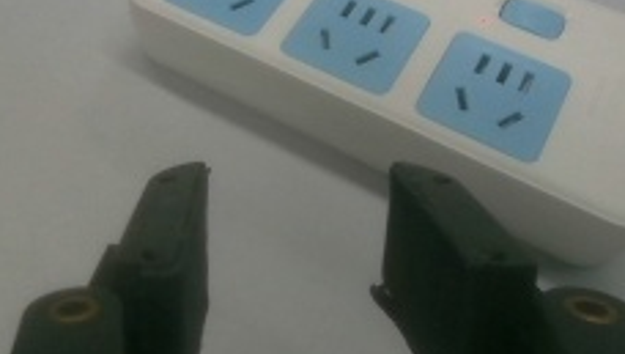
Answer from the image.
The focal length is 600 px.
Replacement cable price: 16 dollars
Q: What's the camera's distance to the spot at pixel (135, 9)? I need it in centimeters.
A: 18.2 centimeters
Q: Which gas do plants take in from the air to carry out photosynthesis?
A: Plants take in carbon dioxide for photosynthesis.
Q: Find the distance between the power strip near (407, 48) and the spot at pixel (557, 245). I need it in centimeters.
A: 6.9 centimeters
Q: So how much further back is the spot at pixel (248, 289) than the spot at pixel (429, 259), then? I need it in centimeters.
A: 8.3 centimeters
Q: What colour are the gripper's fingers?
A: The gripper's fingers are black or very dark grey.
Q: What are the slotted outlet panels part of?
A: The power strip
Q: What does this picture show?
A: A two-fingered dark gripper is open in front of a multi-socket power strip lying on a plain pale surface.
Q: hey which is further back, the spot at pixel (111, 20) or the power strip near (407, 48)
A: the spot at pixel (111, 20)
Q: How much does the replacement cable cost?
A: The replacement cable costs 16 dollars.
